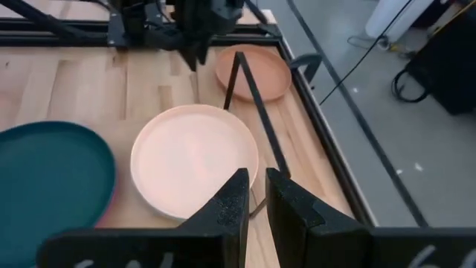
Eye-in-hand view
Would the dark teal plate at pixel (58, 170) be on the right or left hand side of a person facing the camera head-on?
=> right
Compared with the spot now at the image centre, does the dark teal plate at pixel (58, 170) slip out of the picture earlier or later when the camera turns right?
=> earlier
